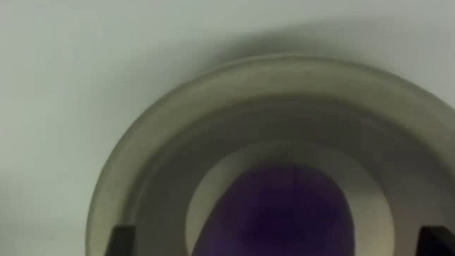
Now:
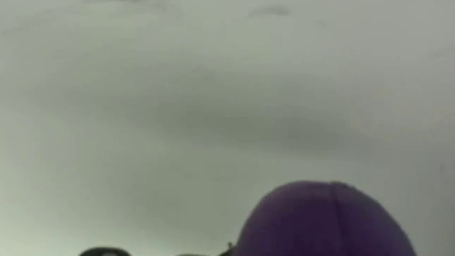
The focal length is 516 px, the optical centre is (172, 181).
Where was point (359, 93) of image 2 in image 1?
out of view
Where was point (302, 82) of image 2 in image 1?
out of view
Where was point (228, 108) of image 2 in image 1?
out of view
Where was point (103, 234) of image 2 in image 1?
out of view
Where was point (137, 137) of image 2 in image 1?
out of view
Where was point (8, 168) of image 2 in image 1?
out of view
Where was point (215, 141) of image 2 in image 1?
out of view
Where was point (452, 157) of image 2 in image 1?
out of view
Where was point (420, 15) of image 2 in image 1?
out of view
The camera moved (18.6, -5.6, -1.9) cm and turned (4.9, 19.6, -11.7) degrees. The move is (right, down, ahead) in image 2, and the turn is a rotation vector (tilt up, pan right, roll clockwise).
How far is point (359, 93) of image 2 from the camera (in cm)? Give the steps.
Match in image 1: out of view, so can't triangulate
Depth by eye ~ 23.3 cm
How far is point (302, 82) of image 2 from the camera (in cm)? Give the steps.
Match in image 1: out of view, so can't triangulate
Depth by eye ~ 23.0 cm
